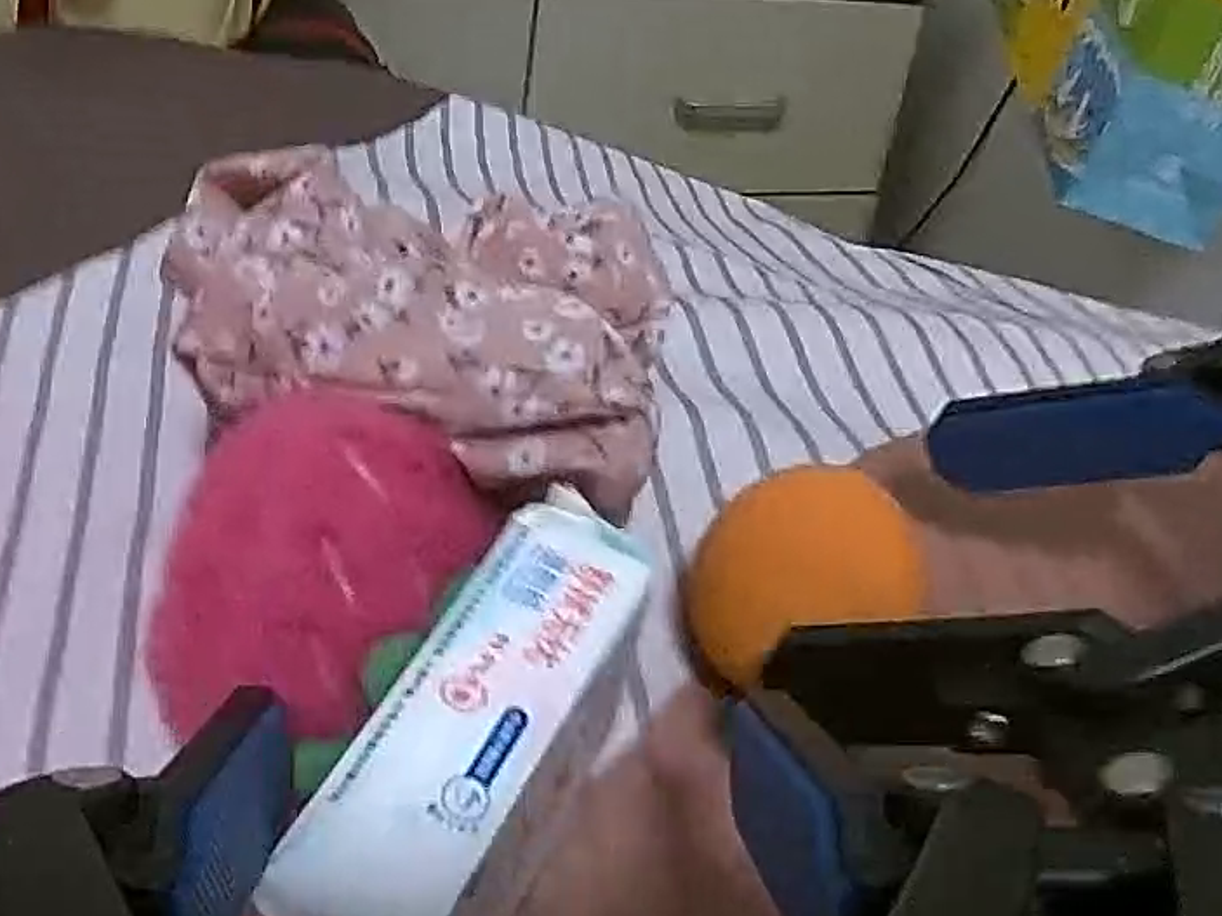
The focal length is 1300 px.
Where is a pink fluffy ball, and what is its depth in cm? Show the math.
Pixel: (296, 577)
Edges: (174, 734), (408, 414)
Size in pixels = sqrt((408 - 174)^2 + (734 - 414)^2) = 396 px
True size: about 5.7 cm
Distance = focal length * true size / size in pixels = 1300 * 5.7 / 396 = 18.7 cm
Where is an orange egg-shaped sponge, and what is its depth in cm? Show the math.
Pixel: (809, 569)
Edges: (682, 615), (911, 520)
Size in pixels = sqrt((911 - 682)^2 + (615 - 520)^2) = 248 px
True size: about 4.2 cm
Distance = focal length * true size / size in pixels = 1300 * 4.2 / 248 = 22.0 cm
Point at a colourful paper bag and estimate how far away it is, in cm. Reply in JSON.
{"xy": [1172, 37], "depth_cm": 58.0}
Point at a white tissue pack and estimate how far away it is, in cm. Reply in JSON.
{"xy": [466, 734], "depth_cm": 15.8}
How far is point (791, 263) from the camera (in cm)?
41.4
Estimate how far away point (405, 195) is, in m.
0.340
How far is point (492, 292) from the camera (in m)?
0.204
